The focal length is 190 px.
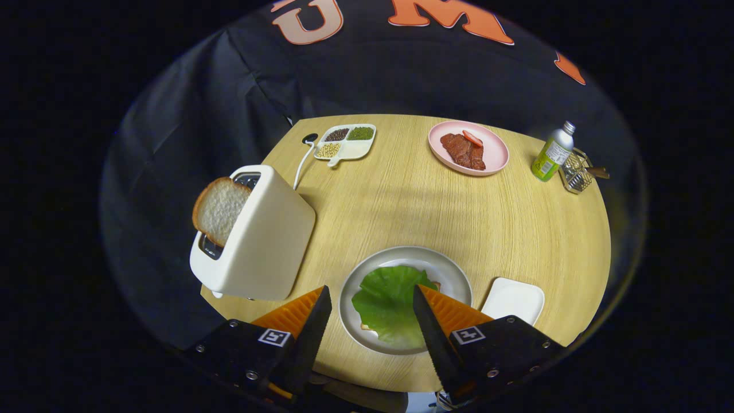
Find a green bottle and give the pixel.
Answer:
(553, 154)

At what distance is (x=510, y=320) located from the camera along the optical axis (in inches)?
2.42

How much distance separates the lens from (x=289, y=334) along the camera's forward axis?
0.07 m

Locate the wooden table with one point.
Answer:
(401, 195)

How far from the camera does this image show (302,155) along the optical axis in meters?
0.51

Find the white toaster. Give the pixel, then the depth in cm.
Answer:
(258,235), 21.9 cm

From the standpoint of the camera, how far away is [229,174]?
73.5 centimetres

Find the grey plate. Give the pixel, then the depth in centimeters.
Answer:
(453, 272), 26.3 centimeters

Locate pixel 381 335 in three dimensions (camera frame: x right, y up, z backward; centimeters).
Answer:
(1.3, -21.4, -23.2)

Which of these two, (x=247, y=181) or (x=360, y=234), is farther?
(x=360, y=234)

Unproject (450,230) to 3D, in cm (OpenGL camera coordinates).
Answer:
(14.1, -3.4, -32.1)

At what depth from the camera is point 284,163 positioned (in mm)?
510

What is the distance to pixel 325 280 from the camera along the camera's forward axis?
311mm

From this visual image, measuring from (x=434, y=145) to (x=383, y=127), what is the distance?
19.0 centimetres

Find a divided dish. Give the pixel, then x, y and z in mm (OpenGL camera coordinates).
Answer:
(347, 142), at (-69, 222, -474)

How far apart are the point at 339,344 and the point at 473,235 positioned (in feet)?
1.07

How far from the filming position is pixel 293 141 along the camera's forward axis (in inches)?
22.44

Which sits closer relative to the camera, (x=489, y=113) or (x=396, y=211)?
(x=396, y=211)

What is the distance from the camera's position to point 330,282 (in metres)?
0.31

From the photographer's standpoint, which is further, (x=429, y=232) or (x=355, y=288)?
(x=429, y=232)

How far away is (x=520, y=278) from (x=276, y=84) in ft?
3.81

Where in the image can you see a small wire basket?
(575, 172)

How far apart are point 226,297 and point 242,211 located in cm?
34.0
